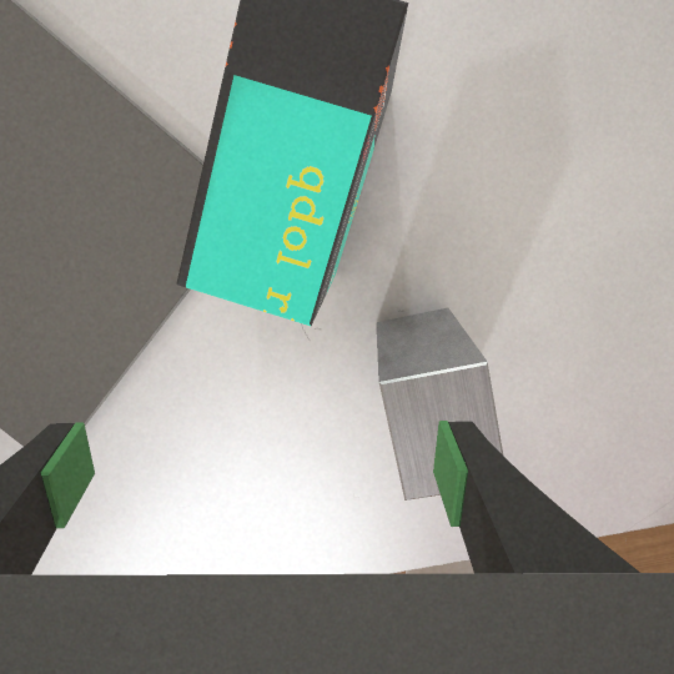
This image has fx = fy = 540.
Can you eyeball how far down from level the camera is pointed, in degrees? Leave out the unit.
75
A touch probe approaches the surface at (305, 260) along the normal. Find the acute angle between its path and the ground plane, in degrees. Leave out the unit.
90
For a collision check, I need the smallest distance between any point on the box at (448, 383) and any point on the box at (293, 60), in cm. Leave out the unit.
3
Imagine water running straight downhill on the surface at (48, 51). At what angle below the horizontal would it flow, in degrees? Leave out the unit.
0
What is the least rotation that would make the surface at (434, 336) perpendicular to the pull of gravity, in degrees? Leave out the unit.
90
